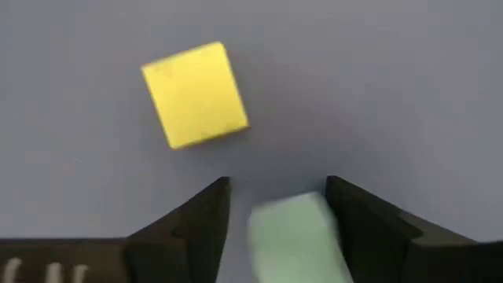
<question>Edge to edge, how wide is the yellow cube, in centimeters?</question>
<answer>About 3.1 cm, judging by the image.</answer>
